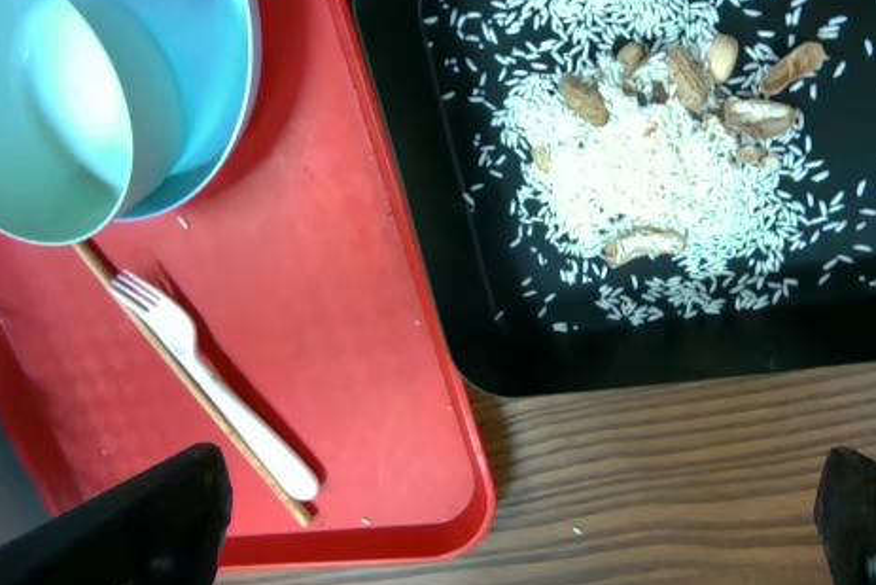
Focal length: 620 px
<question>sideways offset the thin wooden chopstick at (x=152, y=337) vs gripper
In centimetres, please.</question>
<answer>Left: 20.3 centimetres</answer>
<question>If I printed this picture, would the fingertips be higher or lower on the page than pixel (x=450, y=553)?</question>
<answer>Higher</answer>
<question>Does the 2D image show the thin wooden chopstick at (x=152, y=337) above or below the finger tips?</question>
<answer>Above</answer>
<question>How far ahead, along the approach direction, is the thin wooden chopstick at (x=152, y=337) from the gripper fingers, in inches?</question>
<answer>About 8.3 inches</answer>
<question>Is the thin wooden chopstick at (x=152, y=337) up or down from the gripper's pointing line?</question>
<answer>Down</answer>
